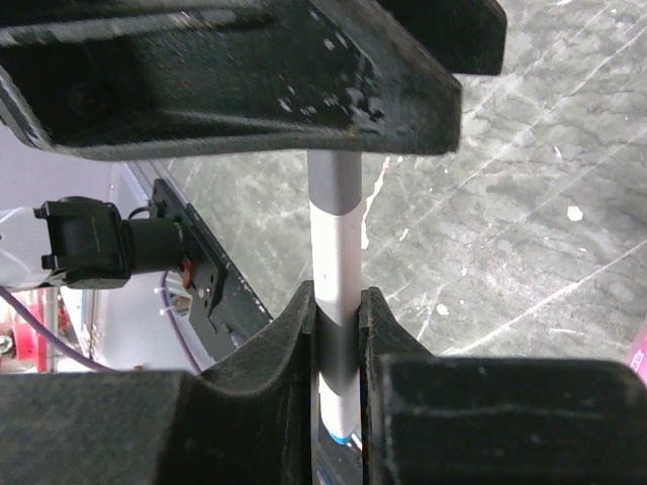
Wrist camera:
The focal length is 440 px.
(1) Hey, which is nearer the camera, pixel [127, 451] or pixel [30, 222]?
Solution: pixel [127, 451]
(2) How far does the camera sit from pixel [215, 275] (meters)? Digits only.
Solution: 0.471
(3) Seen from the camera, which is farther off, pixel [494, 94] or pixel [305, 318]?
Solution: pixel [494, 94]
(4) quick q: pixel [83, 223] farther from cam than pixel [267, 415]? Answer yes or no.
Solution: yes
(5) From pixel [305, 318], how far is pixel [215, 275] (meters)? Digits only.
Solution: 0.377
